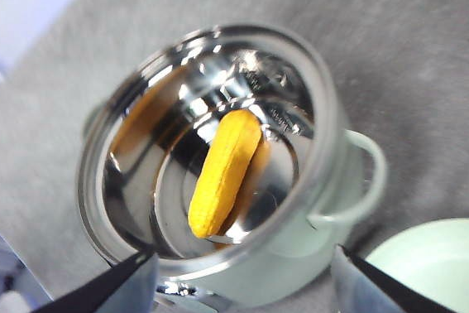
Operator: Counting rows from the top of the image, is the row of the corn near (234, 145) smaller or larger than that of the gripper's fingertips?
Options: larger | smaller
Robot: smaller
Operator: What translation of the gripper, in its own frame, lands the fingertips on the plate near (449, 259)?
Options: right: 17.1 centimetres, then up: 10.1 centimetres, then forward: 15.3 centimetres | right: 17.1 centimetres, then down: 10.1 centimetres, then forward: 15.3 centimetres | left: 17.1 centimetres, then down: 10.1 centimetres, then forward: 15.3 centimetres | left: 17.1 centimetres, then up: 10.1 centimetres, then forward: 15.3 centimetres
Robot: right: 17.1 centimetres, then down: 10.1 centimetres, then forward: 15.3 centimetres
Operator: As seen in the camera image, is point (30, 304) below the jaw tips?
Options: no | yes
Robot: yes
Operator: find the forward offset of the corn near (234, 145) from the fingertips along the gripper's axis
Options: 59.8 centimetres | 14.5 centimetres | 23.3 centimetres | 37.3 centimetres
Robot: 23.3 centimetres
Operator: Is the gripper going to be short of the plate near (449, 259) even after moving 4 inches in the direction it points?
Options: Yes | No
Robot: Yes
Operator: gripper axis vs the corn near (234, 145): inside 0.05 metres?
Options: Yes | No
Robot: Yes
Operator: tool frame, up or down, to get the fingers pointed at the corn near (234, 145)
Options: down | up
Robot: down
